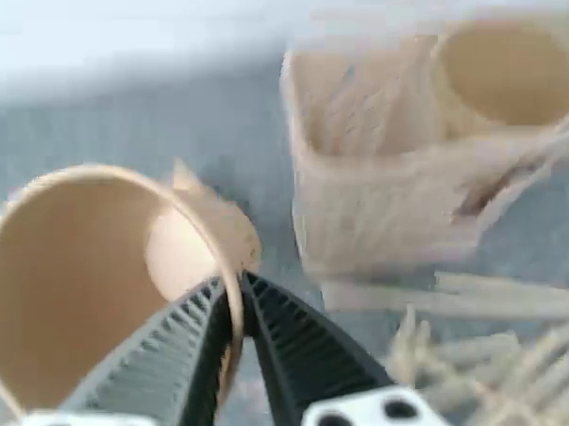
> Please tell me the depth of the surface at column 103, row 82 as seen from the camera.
~423 mm
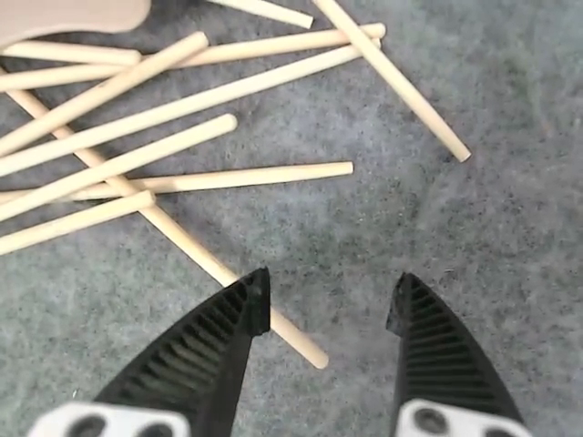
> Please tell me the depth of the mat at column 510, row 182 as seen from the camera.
~153 mm
